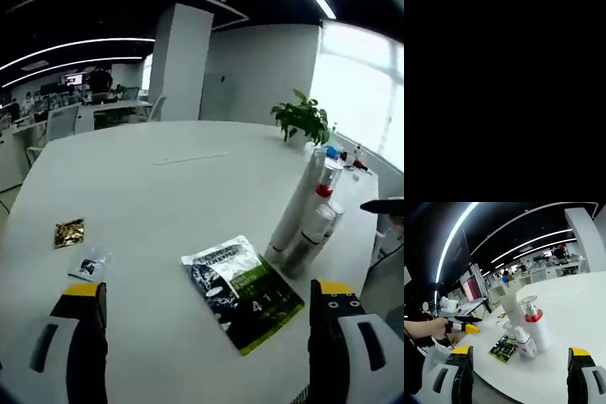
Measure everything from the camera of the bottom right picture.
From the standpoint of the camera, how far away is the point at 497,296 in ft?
12.023

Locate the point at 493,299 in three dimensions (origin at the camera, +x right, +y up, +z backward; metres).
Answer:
(-0.489, 0.133, -3.719)

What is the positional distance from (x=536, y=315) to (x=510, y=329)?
0.073 metres

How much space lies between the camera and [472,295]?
86.5 cm

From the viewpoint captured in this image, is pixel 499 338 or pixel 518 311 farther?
pixel 499 338

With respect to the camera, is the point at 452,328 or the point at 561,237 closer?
the point at 452,328

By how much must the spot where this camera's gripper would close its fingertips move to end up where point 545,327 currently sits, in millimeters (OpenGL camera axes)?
(67, 1, -72)

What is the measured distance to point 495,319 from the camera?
2.004 feet

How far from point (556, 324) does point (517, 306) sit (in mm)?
199

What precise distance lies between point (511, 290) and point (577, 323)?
273.7 cm

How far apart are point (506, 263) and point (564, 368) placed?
18.324 feet

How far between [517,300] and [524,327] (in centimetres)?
6.6

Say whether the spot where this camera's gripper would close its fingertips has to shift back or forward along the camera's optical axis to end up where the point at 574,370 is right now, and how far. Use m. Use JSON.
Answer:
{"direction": "back", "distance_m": 0.080}

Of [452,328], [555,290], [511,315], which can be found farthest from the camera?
[555,290]

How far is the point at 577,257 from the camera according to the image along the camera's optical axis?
2.232m

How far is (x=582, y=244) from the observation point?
4.565 feet

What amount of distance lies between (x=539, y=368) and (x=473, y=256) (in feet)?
16.012

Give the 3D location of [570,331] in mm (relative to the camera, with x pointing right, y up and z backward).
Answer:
(215, -97, -227)

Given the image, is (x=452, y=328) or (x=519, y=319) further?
(x=452, y=328)

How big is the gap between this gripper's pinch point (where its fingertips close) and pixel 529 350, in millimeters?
103

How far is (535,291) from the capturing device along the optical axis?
797 millimetres

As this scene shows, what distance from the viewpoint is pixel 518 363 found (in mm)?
219

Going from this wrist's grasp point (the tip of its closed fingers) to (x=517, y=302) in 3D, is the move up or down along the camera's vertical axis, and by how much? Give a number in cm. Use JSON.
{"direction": "up", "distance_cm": 6.2}

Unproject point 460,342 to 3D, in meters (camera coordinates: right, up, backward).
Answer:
(-0.310, -0.262, -0.508)

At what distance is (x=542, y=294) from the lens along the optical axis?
0.646 m

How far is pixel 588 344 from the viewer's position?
142mm

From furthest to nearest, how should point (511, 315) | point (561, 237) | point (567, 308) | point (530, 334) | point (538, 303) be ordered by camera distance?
point (561, 237), point (538, 303), point (567, 308), point (511, 315), point (530, 334)
